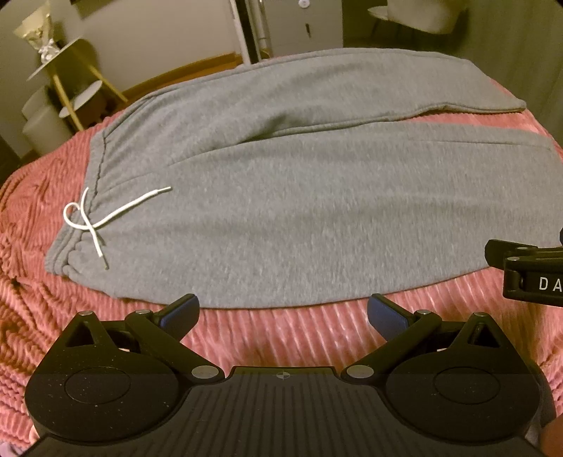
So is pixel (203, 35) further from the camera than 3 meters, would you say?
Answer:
No.
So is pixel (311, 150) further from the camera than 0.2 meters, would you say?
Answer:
Yes.
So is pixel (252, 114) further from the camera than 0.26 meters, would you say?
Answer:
Yes.
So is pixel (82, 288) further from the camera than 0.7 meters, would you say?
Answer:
No.
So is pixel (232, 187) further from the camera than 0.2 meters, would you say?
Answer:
Yes.
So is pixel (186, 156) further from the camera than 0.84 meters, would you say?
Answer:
No.
